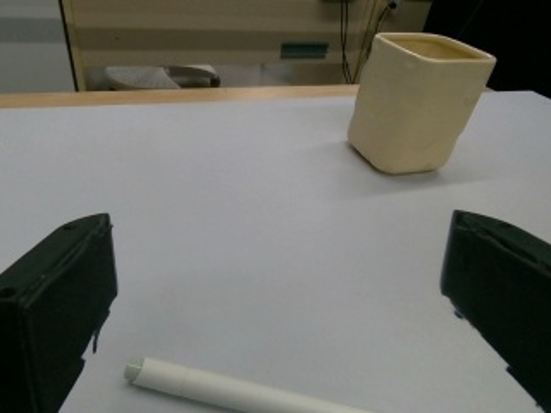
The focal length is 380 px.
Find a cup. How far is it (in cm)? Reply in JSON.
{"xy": [417, 98], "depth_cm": 29.9}
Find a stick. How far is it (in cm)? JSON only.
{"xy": [235, 389], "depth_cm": 17.2}
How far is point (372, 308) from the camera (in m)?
0.228
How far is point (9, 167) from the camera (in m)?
0.311
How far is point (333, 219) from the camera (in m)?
0.294
